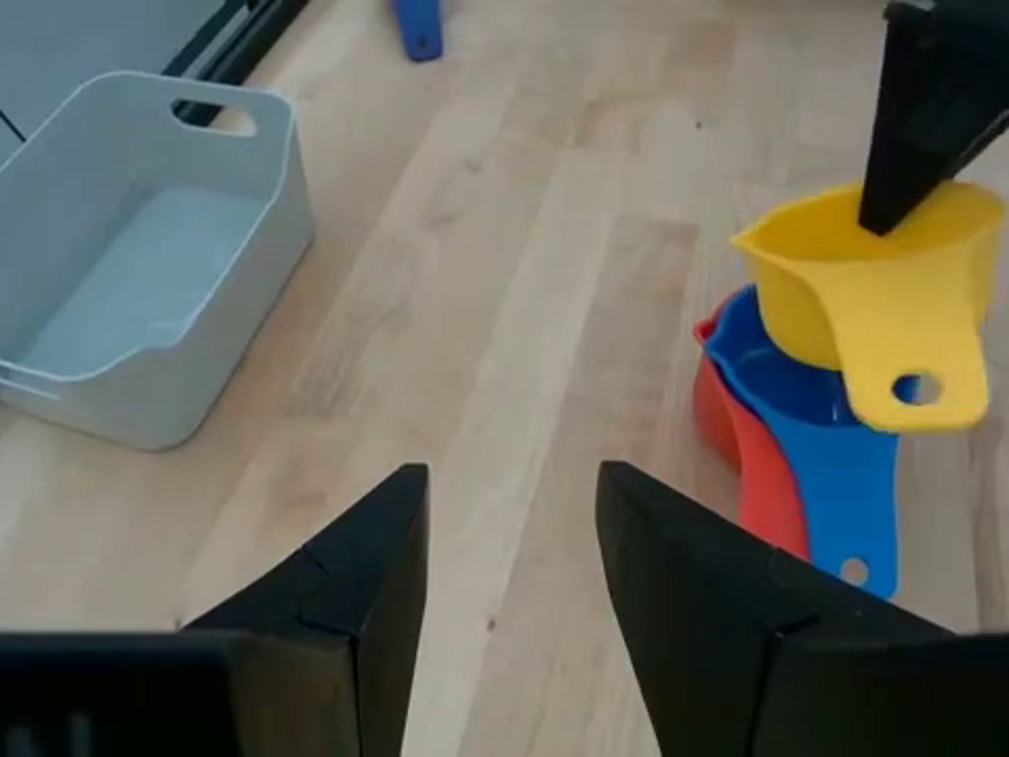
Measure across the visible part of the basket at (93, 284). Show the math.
Real size ≈ 15.4 cm
Opposite edges: (4, 164), (259, 322)
Size in the image = √((259 - 4)² + (322 - 164)²) = 300 px
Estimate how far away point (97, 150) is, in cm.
40.3
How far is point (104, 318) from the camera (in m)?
0.398
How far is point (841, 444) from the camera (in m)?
0.259
